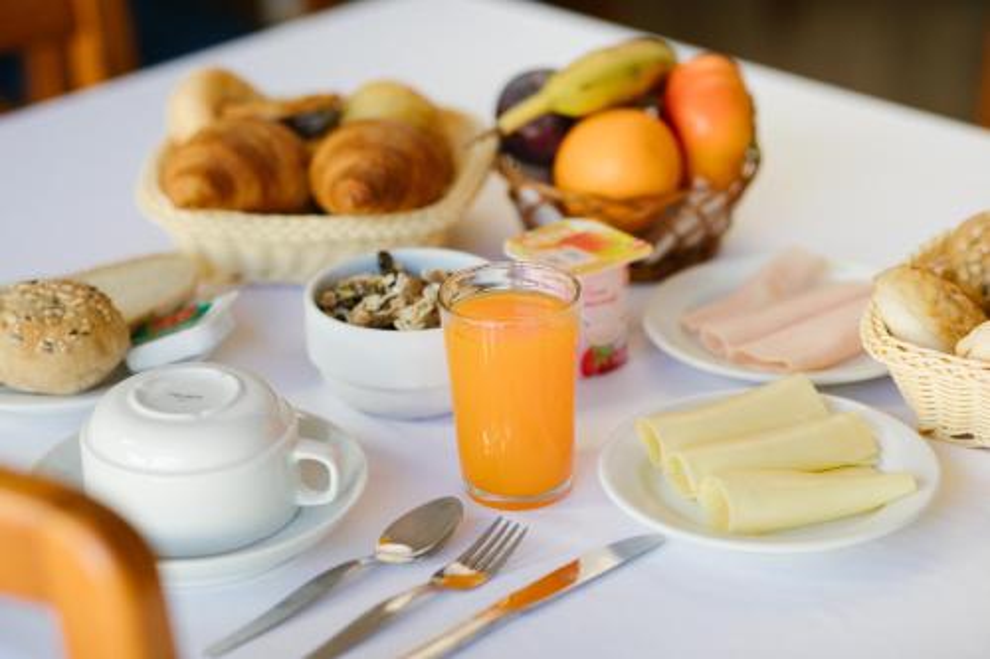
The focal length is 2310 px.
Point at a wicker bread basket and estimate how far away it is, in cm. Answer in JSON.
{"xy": [311, 230], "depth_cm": 146.7}
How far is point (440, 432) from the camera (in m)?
1.341
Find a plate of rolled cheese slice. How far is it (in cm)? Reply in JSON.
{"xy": [769, 471], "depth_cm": 121.6}
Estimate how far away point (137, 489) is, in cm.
116.2
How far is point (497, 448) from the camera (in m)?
1.251
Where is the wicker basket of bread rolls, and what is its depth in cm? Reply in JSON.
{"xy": [299, 188], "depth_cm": 151.8}
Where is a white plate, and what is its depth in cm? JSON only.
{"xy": [808, 539], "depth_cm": 118.6}
